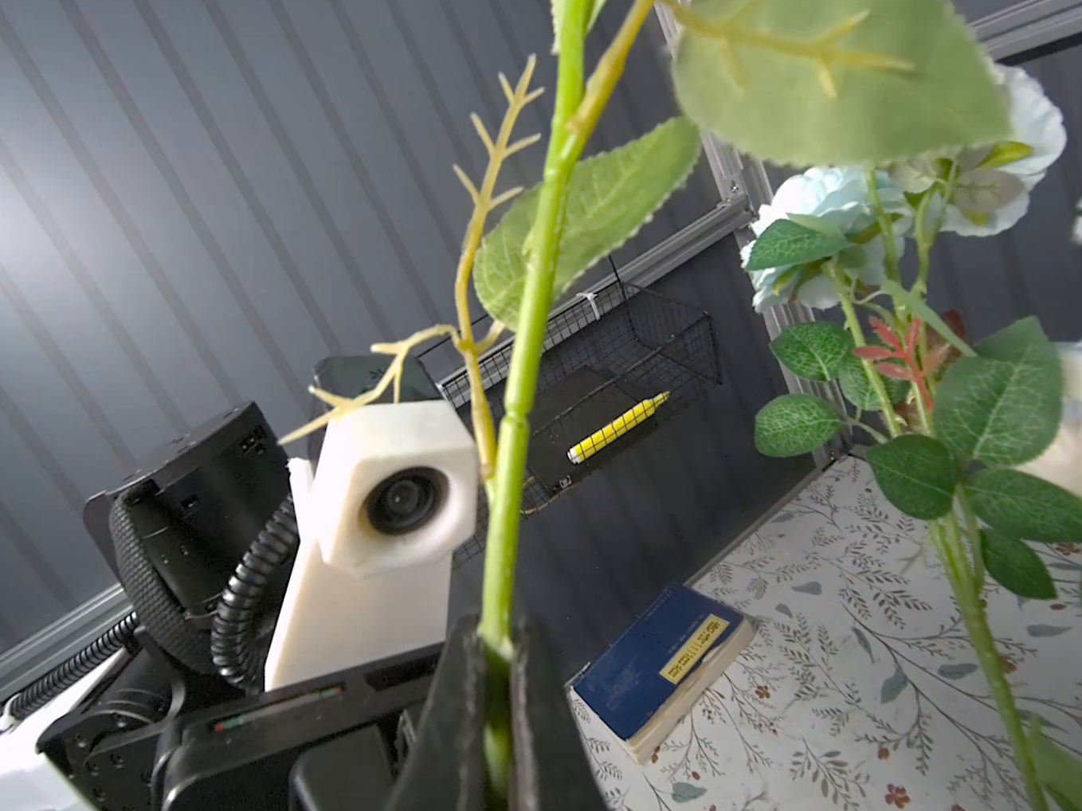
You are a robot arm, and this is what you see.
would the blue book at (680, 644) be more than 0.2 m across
No

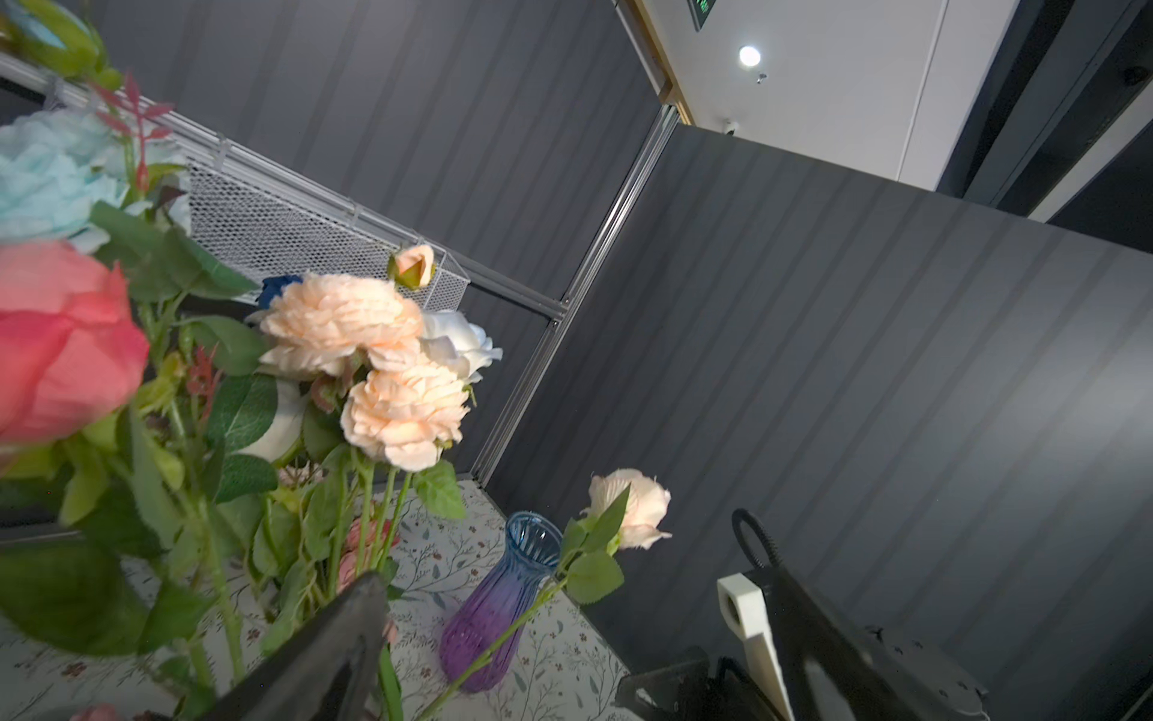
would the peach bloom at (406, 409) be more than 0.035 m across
Yes

